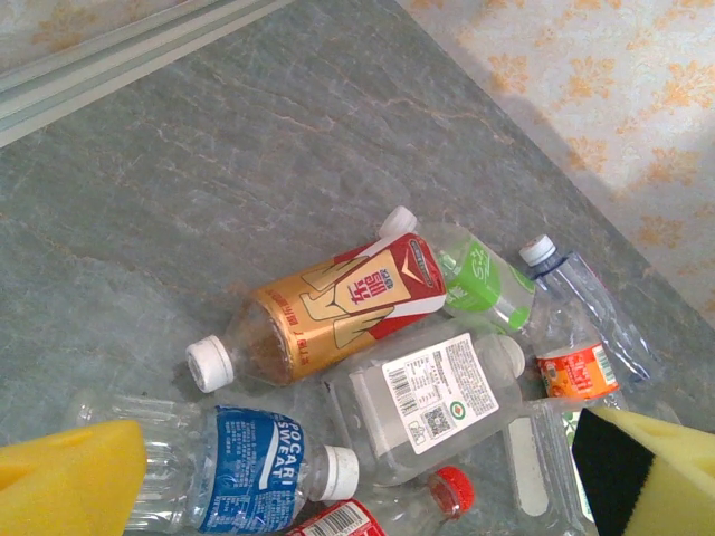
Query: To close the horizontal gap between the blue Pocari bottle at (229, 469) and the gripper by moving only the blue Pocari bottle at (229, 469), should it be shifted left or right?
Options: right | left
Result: right
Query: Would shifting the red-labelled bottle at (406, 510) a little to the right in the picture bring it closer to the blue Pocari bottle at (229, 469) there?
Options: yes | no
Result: no
